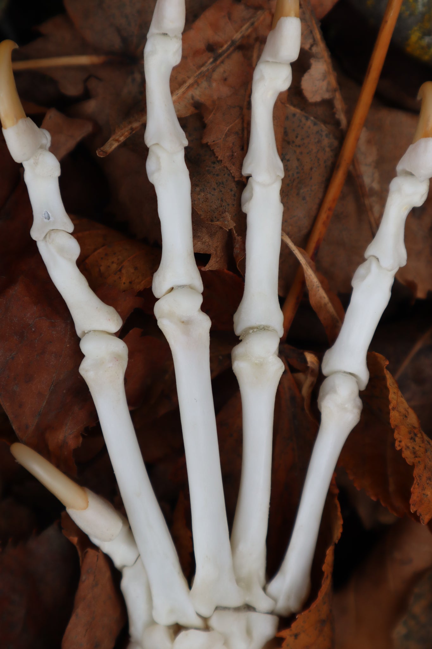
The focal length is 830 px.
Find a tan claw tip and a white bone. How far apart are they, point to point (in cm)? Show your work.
Tan claw tip: at (52, 478), depth ≈ 17.1 cm
White bone: at (201, 448), depth ≈ 17.5 cm
Offset in the image plane ≈ 3.1 cm
Depth offset = 17.5 - 17.1 = 0.4 cm
Straight-line distance = √(offset in the image plane² + depth offset²) = √(3.1² + 0.4²) = 3.1 cm
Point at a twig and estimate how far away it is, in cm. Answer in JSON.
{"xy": [183, 89], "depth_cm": 18.5}
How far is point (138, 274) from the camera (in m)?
0.19
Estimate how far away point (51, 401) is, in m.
0.18
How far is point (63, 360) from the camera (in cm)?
18.3
